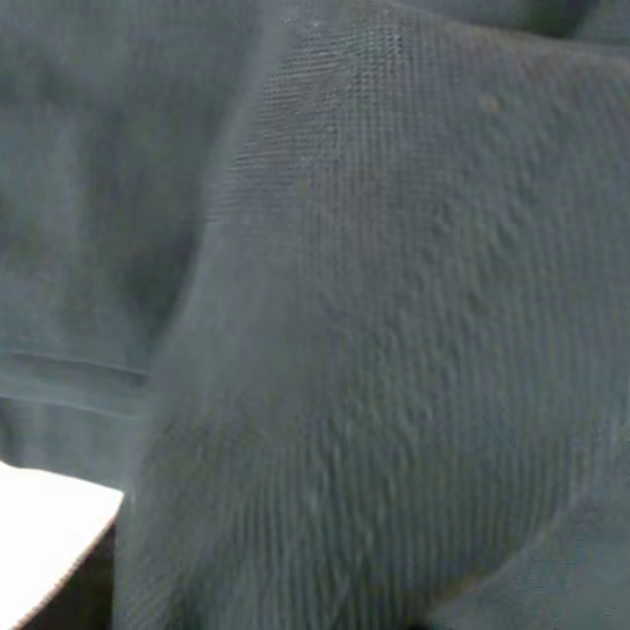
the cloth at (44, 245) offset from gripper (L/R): left: 5.3cm
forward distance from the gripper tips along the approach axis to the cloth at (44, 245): 8.0cm
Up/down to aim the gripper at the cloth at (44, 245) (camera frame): up
